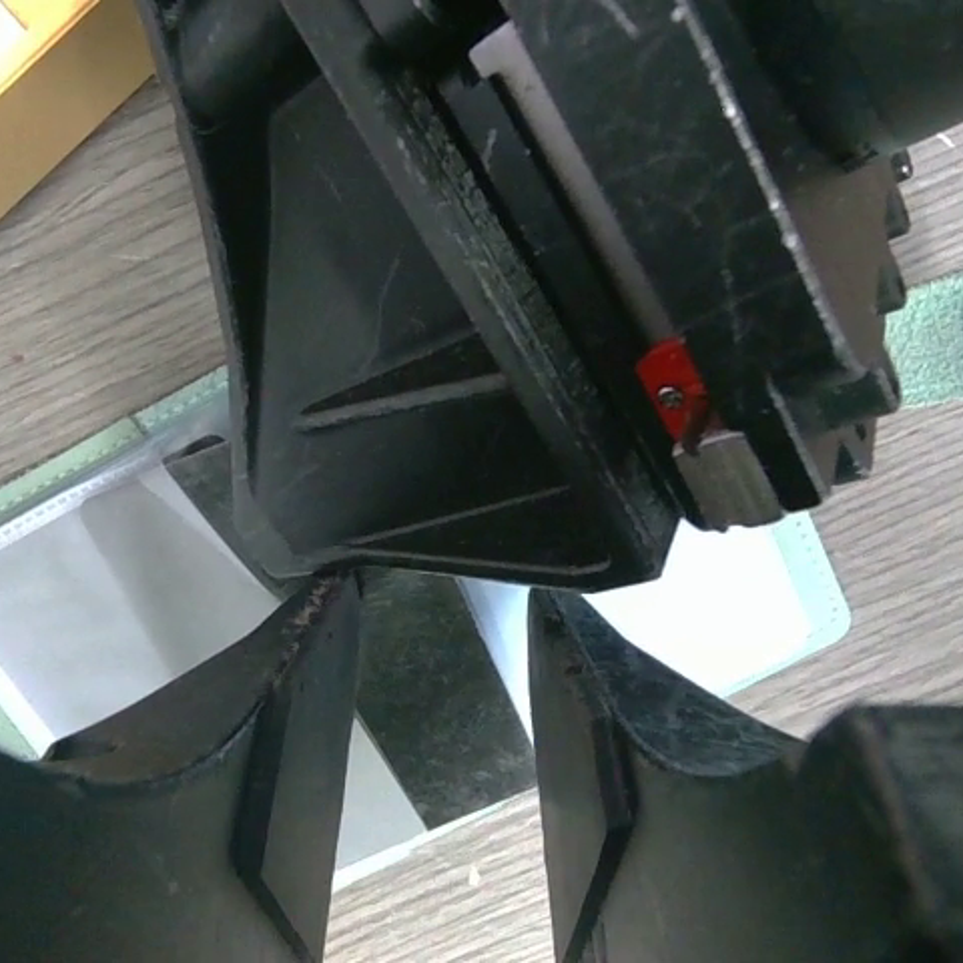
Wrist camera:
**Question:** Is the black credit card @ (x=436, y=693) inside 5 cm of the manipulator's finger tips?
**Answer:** Yes

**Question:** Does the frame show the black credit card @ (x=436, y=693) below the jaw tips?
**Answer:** Yes

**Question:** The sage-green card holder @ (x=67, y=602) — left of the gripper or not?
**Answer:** Yes

